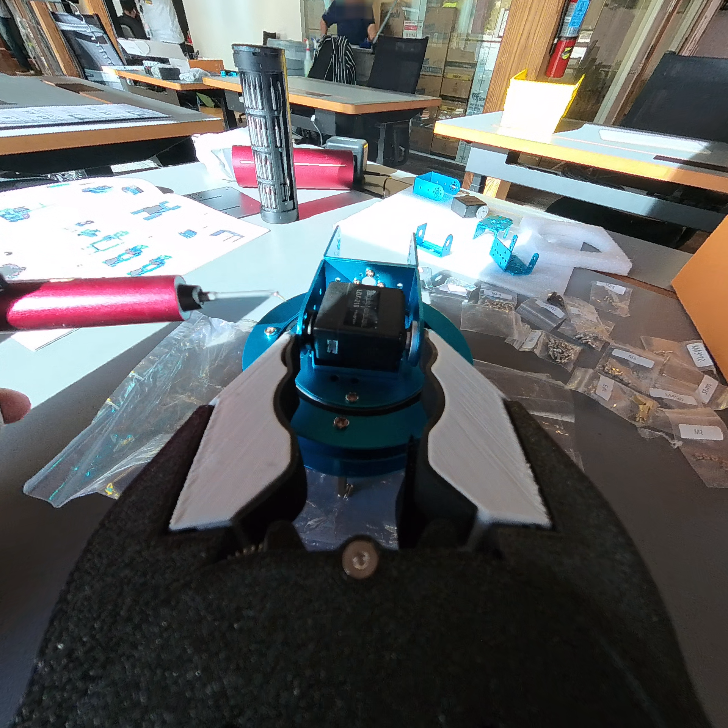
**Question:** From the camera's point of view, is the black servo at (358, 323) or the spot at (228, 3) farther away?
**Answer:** spot at (228, 3)

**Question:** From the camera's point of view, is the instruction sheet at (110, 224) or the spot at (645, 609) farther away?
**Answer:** instruction sheet at (110, 224)

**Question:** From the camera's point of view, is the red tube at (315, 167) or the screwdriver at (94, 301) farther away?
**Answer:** red tube

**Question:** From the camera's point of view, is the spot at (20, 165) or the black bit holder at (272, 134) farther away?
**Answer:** spot at (20, 165)

